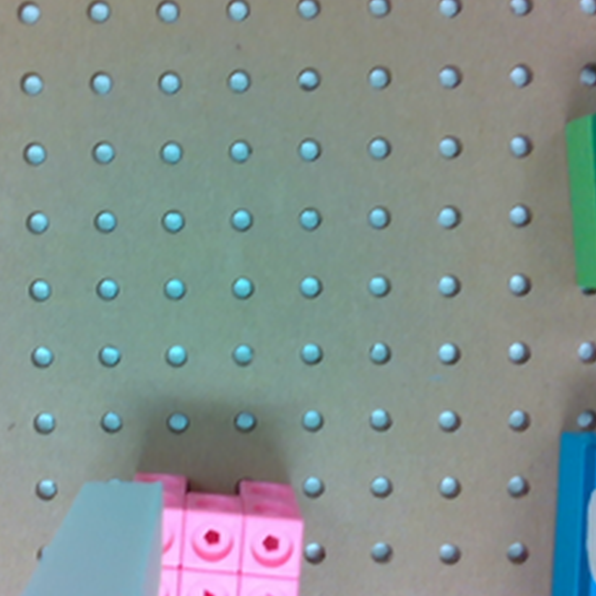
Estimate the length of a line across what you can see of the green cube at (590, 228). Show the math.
True size ≈ 5.9 cm
Edges: (590, 115), (590, 290)
Size in the image = 290 - 115 = 175 px
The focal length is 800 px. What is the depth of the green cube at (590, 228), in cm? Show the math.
Depth = focal length · true size / size in the image = 800 · 5.9 / 175 = 27.0 cm
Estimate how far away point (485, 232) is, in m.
0.288
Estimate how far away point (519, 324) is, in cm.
29.0
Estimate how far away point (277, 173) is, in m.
0.287
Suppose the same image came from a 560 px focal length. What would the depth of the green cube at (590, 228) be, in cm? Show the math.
Depth = focal length · true size / size in the image = 560 · 5.9 / 175 = 18.9 cm
